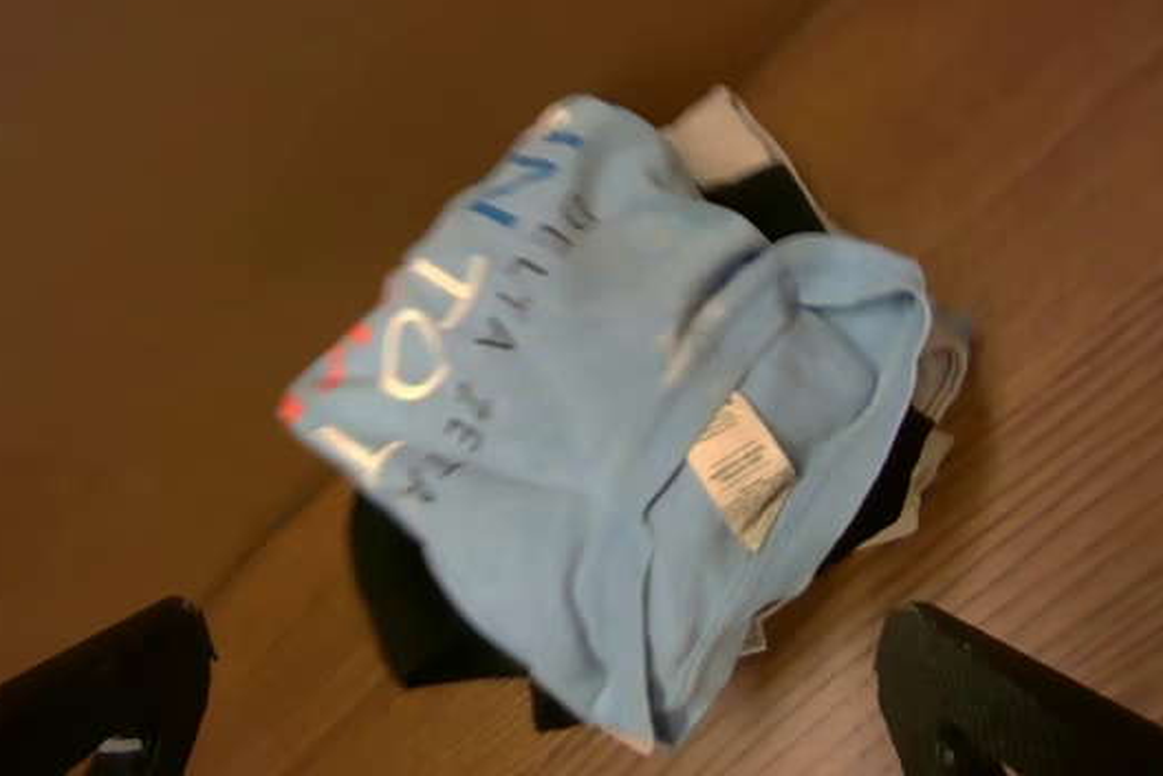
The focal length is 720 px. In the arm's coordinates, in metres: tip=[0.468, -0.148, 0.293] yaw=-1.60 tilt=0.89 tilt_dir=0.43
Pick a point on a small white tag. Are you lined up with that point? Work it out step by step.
Small white tag: pixel (741, 466)
Going straight down, the gripper lands at: (845, 638)
Gap right in the image ~ -0.004 m
Gap up in the image ~ 0.052 m
Image right, in the arm's axes = (cos(yaw), sin(yaw)) = (cos(-1.60), sin(-1.60)) = (-0.029, -1.000)
Image up, in the arm's axes = (-sin(yaw), cos(yaw)) = (1.000, -0.029)
Move = gap right * image right + gap up * image up = -0.004 * (-0.029, -1.000) + 0.052 * (1.000, -0.029) = (0.052, 0.002) m
Target = tip + move = (0.468, -0.148) + (0.052, 0.002) = (0.520, -0.146) m
Length of the move = sqrt(0.052**2 + 0.002**2) = 0.052 m
Lined up (within 0.02 m)? 0.052 >= 0.02, so no
